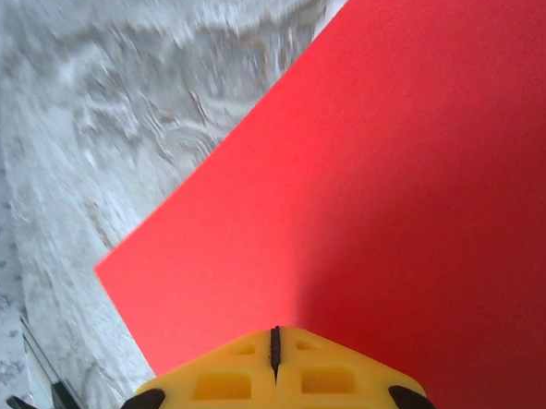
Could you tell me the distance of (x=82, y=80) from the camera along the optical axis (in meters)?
0.229

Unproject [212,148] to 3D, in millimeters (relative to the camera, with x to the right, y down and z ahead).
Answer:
(-23, -22, 140)

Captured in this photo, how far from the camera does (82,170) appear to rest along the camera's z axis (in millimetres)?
253

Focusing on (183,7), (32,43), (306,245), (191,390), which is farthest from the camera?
(32,43)

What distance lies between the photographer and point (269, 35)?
112 mm

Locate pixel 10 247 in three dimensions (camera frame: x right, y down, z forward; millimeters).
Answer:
(-402, 67, 544)

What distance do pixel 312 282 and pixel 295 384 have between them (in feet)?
0.109

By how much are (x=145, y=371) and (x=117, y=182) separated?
0.119m

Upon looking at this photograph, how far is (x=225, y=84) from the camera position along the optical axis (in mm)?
130

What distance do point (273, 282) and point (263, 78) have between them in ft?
0.209

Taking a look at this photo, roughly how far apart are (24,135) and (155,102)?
283 mm

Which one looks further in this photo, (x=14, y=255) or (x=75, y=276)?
(x=14, y=255)

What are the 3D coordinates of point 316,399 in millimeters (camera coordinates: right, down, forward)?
(7, 33, 60)

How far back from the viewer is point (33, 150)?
0.346m

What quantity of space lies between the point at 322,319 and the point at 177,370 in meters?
0.040

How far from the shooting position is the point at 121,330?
0.242 m

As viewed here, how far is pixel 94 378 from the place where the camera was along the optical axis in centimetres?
30.9

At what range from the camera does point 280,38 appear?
0.109 meters

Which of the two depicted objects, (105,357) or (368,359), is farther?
(105,357)

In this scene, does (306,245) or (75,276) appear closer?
(306,245)

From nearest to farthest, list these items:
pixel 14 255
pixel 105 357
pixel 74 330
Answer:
1. pixel 105 357
2. pixel 74 330
3. pixel 14 255

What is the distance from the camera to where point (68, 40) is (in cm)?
23.6
